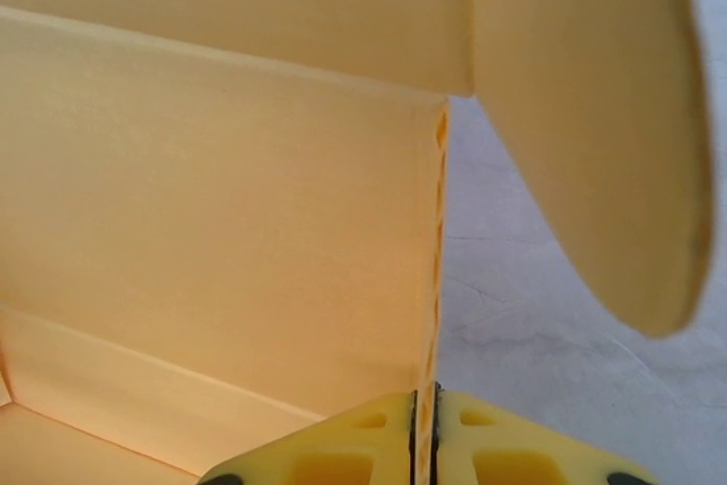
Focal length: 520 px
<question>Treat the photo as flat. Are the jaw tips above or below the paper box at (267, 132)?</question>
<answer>below</answer>
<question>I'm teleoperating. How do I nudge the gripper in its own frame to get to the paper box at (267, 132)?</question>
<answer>left by 3.3 cm; up by 4.2 cm; forward by 3.8 cm</answer>
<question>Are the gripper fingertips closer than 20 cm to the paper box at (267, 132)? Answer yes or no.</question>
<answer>yes</answer>
